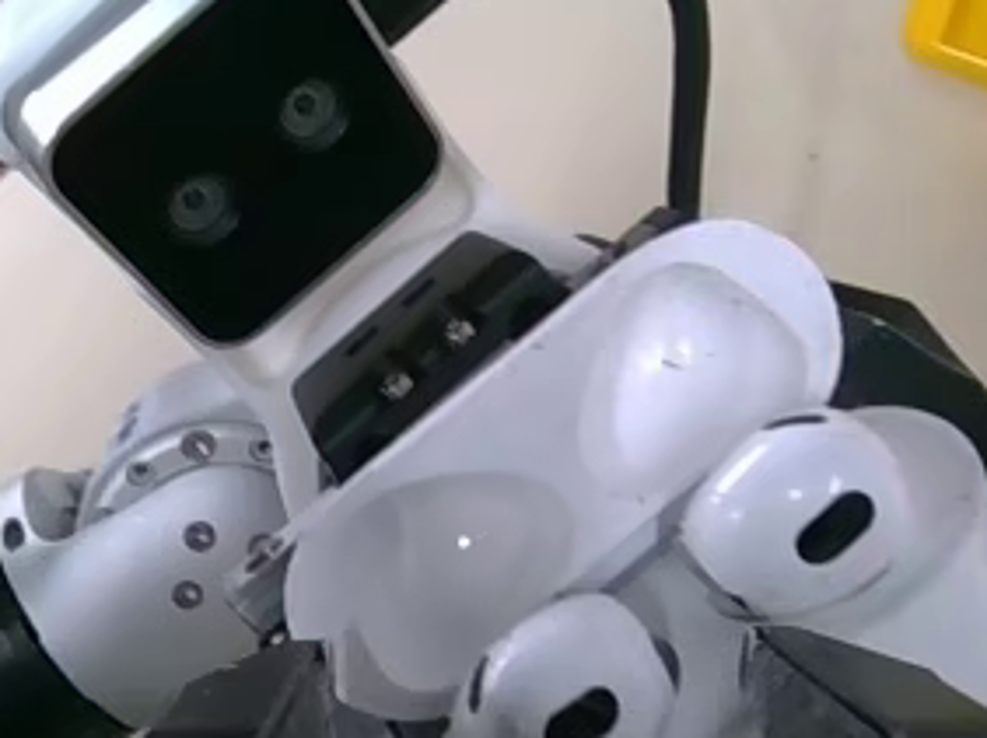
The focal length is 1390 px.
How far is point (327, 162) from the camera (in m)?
0.173
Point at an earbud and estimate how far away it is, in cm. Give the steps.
Pixel: (799, 519)
Endpoints: (726, 594), (882, 438)
Size in the image = √((882 - 726)² + (594 - 438)²) = 221 px
Actual size ≈ 2.0 cm
Depth = focal length × actual size / size in the image = 1390 × 2.0 / 221 = 12.6 cm
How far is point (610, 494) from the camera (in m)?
0.128
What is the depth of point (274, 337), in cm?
18.5
